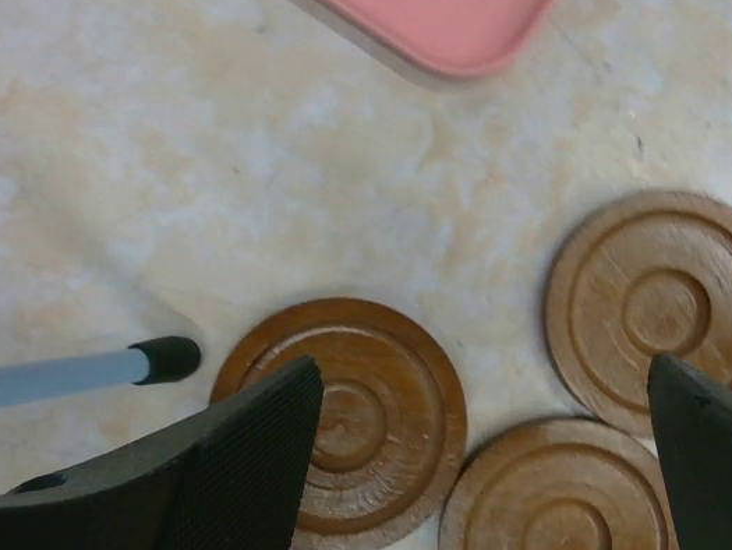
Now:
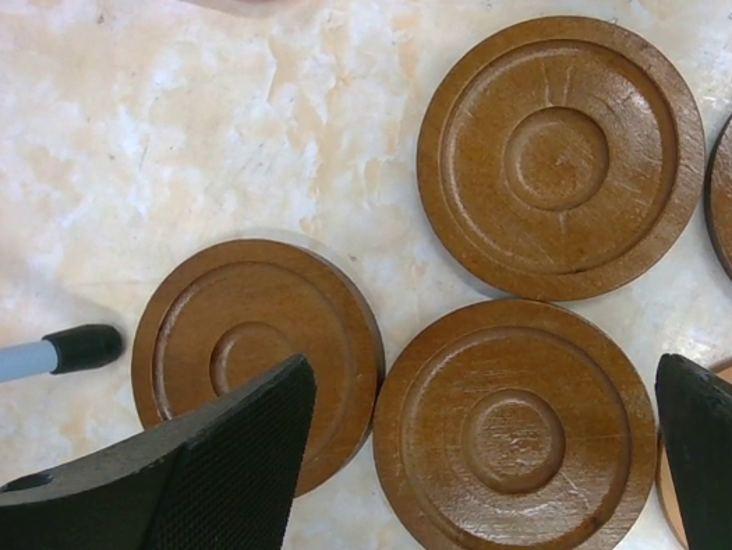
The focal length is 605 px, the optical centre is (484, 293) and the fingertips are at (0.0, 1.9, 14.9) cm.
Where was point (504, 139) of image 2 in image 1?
[627, 282]
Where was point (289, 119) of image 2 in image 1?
[432, 194]
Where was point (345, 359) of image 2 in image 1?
[432, 437]
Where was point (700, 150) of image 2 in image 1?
out of view
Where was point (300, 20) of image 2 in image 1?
[467, 106]
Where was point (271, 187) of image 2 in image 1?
[396, 253]
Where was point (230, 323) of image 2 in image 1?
[328, 374]
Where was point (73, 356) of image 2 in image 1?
[160, 370]
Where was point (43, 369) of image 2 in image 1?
[126, 377]
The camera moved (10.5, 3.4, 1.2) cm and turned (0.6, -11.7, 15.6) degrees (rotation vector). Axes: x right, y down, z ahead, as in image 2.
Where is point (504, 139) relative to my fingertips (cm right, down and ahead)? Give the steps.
Same point in image 1: (627, 282)
Lens distortion: small
Corrected for the turn = (627, 282) rotated by (-0.6, 11.7, -15.6) degrees = (756, 229)
Shift in x = 756 - 504 = 252 px
Pixels from centre = 756 - 484 = 272 px
Depth = (focal length * move right - pixels from centre * move ahead) / shift = (605 * 10.5 - 272 * 1.2) / 252 = (6352.5 - 326.4) / 252 = 6026.1 / 252 = 23.9 cm
Right of the camera = (x - centre x) * depth / focal length = (504 - 484) * 23.9 / 605 = 0.8 cm
Down from the camera = (y - centre y) * depth / focal length = (139 - 293) * 23.9 / 605 = -6.1 cm
From the fingertips = (right, down, depth) - fingertips = (0.8, -6.1, 23.9) - (0.0, 1.9, 14.9) = (0.8, -8.0, 9.0) cm
If I closed now, would that point be between the fingertips? no
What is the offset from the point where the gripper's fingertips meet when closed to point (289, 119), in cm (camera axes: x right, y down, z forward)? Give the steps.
Same point in image 1: (432, 194)
Lens distortion: small
Corrected for the turn = (432, 194) rotated by (-0.6, 11.7, -15.6) degrees = (531, 201)
Shift in x = 531 - 289 = 242 px
Pixels from centre = 531 - 484 = 47 px
Depth = (focal length * move right - pixels from centre * move ahead) / shift = (605 * 10.5 - 47 * 1.2) / 242 = (6352.5 - 56.4) / 242 = 6296.1 / 242 = 26.0 cm
Right of the camera = (x - centre x) * depth / focal length = (289 - 484) * 26.0 / 605 = -8.4 cm
Down from the camera = (y - centre y) * depth / focal length = (119 - 293) * 26.0 / 605 = -7.5 cm
From the fingertips = (right, down, depth) - fingertips = (-8.4, -7.5, 26.0) - (0.0, 1.9, 14.9) = (-8.4, -9.4, 11.1) cm
If I closed now, would that point be between the fingertips? no
